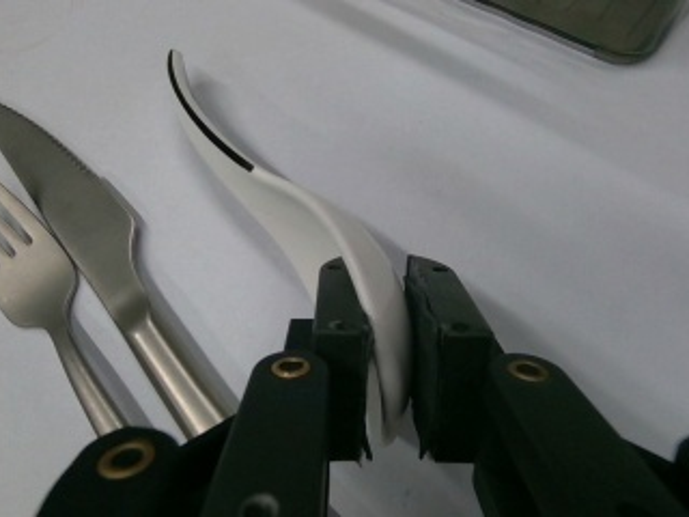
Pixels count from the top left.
Are the camera and the surface at (543, 270) separated by more than 2 inches? Return a boolean.
Answer: True
Calculate the distance from the surface at (63, 412) to the surface at (18, 485). Measure in inches. Tell me briefly.
Answer: roughly 0.7 inches
Depth of the surface at (26, 82) minus depth of the surface at (46, 266)? Measure in inches. Tell me briefly.
Answer: By about 1.4 inches.
Estimate how far the surface at (453, 477) lies from the surface at (543, 270) in the physical scene. Measure in inches. Tell me briefly.
Answer: Best guess: 2.1 inches.
How far off is the surface at (72, 248) from whoever took this picture? Measure in inches. Tell me briefly.
Answer: Somewhere near 5.3 inches.
